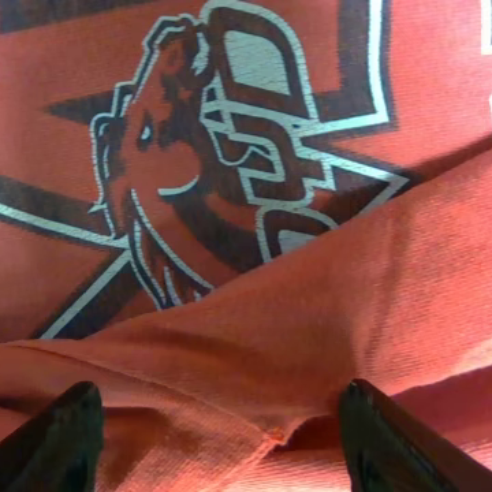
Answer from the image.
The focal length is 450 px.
How far is the red cloth at pixel (465, 246) from the end effector fingertips?
about 63 mm
